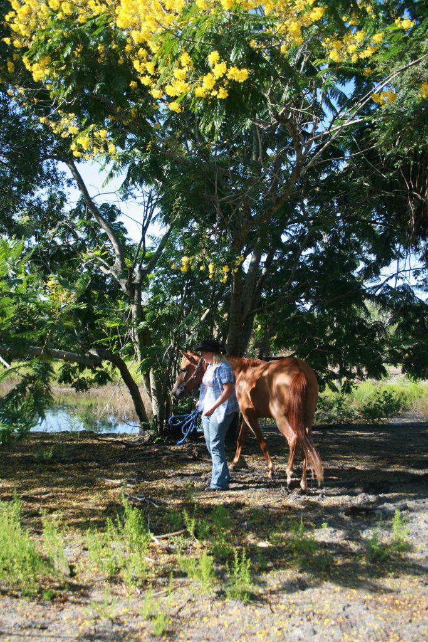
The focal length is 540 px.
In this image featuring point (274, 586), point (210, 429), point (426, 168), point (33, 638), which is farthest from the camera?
point (426, 168)

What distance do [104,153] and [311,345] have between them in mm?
4803

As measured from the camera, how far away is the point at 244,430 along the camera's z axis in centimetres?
779

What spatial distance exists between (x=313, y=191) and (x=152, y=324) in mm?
3909

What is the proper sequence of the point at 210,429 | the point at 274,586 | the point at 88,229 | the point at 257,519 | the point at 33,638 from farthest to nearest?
the point at 88,229 > the point at 210,429 > the point at 257,519 > the point at 274,586 > the point at 33,638

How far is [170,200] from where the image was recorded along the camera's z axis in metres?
8.06

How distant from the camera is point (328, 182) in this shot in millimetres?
9797

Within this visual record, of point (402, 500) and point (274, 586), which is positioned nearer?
point (274, 586)

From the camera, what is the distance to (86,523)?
16.9 feet

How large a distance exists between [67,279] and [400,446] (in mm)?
6602

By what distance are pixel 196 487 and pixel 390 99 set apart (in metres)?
5.48

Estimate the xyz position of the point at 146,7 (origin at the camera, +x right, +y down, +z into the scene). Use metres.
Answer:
(-0.72, -3.36, 5.73)

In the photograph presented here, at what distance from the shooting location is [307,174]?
369 inches

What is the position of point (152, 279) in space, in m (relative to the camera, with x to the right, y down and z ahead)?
(-1.05, -0.70, 9.19)

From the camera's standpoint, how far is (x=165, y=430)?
959cm

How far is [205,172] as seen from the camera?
7578mm

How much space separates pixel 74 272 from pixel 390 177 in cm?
545

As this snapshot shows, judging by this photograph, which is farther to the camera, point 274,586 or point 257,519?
point 257,519

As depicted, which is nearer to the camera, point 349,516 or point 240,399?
point 349,516

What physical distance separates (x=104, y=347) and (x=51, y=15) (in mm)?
5516

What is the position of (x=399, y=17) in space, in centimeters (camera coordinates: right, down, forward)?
(282, -462, 815)

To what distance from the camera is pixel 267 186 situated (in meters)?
8.55

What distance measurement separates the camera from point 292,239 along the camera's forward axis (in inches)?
382
